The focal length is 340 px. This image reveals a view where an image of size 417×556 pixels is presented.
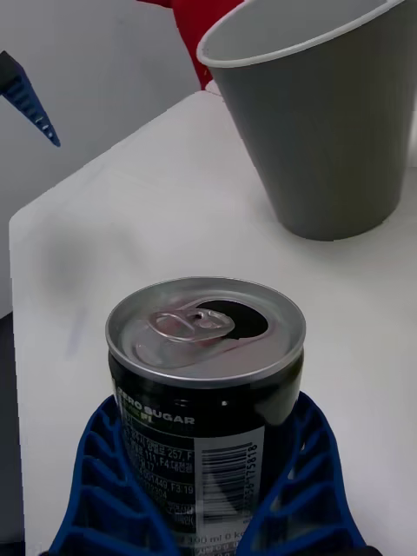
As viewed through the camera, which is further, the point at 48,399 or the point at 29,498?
the point at 48,399

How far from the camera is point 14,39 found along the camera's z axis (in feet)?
4.105

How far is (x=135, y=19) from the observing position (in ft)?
4.489

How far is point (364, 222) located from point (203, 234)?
22.1 cm

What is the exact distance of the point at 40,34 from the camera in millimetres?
1273

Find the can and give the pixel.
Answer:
[207,382]

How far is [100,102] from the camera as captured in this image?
4.882 ft

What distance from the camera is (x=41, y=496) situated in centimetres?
33.8

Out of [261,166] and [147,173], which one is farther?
[147,173]

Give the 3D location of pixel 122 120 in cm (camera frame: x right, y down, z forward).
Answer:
(-38.1, -73.9, 156.2)

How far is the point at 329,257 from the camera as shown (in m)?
0.398

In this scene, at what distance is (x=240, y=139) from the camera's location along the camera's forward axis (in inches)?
25.25

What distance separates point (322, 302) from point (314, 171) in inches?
5.34

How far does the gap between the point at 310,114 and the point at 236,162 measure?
0.330 meters

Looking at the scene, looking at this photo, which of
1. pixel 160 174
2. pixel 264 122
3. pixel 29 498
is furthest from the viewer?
pixel 160 174

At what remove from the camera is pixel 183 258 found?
492 mm

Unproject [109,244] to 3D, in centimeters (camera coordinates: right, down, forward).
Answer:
(-16.1, -6.2, 58.2)

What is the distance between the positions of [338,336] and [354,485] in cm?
12.9

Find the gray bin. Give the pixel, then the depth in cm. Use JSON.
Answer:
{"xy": [329, 121], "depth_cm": 28.4}
